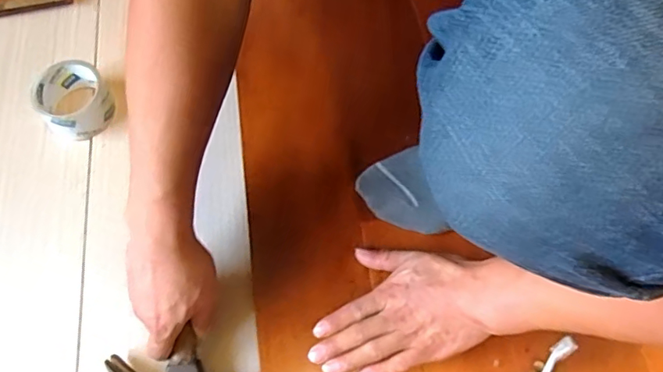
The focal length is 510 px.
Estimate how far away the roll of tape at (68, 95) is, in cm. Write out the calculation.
Edges: (31, 101), (115, 101)
Actual size ≈ 10.6 cm
Size in pixels = 115 − 31 = 84 px
Distance from the camera = focal length × actual size ÷ size in pixels = 510 × 10.6 ÷ 84 = 64.4 cm
